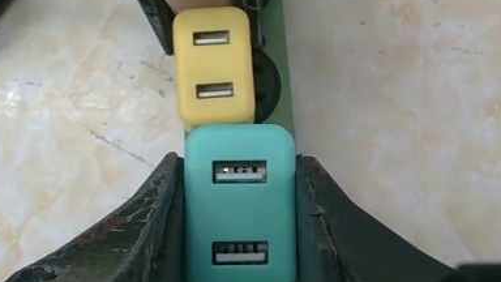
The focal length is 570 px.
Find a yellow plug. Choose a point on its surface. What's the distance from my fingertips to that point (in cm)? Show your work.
Where the fingertips would meet: pixel (248, 169), depth ≈ 14.9 cm
Yellow plug: pixel (215, 88), depth ≈ 18.9 cm
Ahead = object depth - fingertip depth = 18.9 - 14.9 = 4.0 cm
Right of the fingertips ≈ -1.2 cm
Down from the fingertips ≈ -2.2 cm
Straight-line distance = √(ahead² + right² + down²) = √(4.0² + (-1.2)² + (-2.2)²) = 4.7 cm
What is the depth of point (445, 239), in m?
0.256
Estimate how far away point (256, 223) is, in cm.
12.6
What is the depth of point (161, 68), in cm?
26.7
